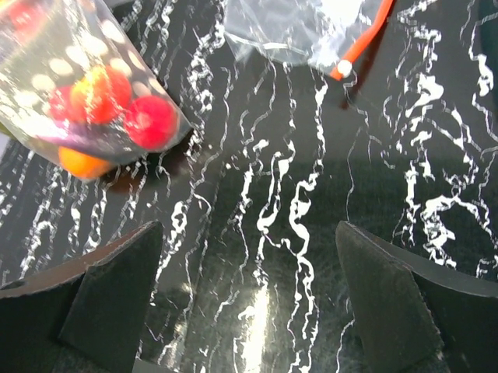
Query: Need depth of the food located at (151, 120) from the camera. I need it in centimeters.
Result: 42.5 centimeters
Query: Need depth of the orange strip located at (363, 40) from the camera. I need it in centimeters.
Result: 37.5 centimeters
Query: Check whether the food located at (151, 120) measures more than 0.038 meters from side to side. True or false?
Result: true
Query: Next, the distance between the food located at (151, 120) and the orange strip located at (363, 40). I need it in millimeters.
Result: 297 millimeters
